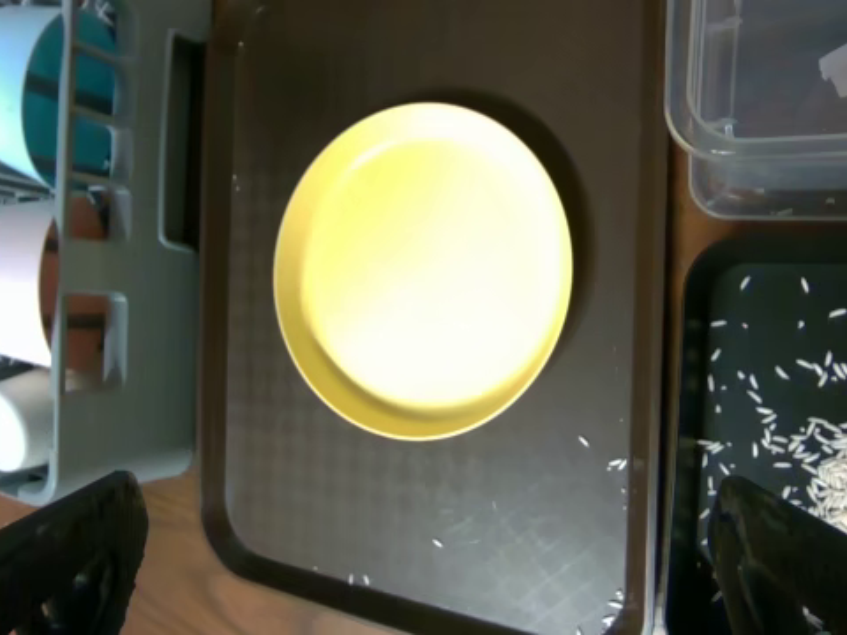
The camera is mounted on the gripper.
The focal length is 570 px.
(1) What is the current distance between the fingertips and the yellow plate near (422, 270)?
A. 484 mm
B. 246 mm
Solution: B
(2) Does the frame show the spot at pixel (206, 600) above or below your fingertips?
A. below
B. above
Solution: A
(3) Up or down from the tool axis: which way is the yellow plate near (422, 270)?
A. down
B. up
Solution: A
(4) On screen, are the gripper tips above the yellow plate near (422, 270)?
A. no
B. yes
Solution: A
